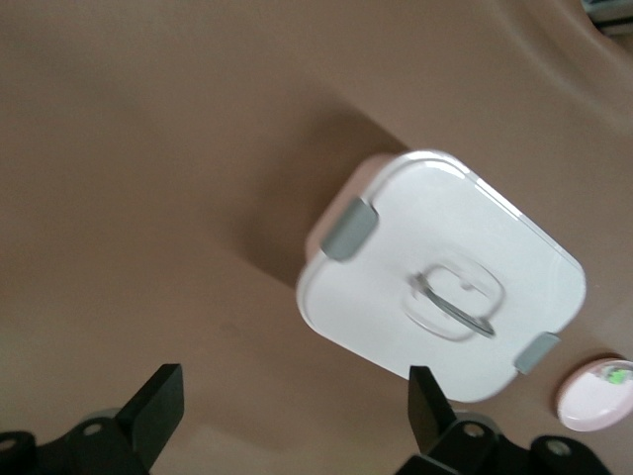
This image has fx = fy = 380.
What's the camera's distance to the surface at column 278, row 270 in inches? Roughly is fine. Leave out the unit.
22

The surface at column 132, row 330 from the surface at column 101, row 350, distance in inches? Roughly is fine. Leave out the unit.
2

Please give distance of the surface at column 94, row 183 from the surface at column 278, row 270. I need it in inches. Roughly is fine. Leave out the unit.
10

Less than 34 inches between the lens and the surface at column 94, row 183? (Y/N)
Y

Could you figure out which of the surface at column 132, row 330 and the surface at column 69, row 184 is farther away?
surface at column 132, row 330

